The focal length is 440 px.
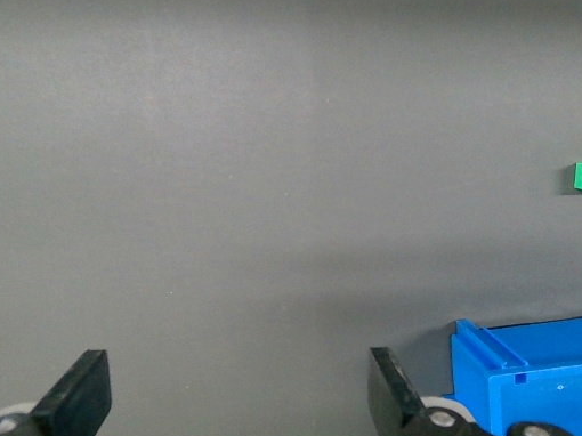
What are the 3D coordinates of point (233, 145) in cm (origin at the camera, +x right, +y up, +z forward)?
(-7.7, 9.6, 58.4)

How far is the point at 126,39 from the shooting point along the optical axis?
21.71 inches

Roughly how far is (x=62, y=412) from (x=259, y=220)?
490mm

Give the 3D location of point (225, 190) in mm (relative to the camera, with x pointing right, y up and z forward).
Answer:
(-89, 38, 593)

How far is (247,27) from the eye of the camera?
21.98 inches

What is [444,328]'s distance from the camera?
2.118 ft

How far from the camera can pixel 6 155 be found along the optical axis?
0.567 meters

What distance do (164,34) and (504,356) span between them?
0.572 meters

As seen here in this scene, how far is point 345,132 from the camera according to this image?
0.589 m

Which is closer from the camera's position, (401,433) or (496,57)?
(401,433)

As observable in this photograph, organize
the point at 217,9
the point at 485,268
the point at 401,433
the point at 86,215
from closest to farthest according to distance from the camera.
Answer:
the point at 401,433, the point at 217,9, the point at 86,215, the point at 485,268

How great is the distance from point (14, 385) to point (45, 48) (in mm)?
477

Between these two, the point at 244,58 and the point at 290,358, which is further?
the point at 290,358

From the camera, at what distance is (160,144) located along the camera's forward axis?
578 mm

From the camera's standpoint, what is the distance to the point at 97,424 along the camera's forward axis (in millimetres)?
138

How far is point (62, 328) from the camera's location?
613 millimetres

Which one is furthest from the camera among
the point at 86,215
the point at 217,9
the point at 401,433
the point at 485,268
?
the point at 485,268

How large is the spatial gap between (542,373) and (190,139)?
0.499 meters

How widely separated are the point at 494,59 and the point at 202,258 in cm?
46.8

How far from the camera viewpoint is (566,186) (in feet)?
2.031

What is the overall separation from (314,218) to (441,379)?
12.03 inches

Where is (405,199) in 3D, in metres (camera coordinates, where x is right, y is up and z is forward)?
(0.155, 0.026, 0.609)

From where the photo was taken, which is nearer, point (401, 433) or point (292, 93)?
point (401, 433)
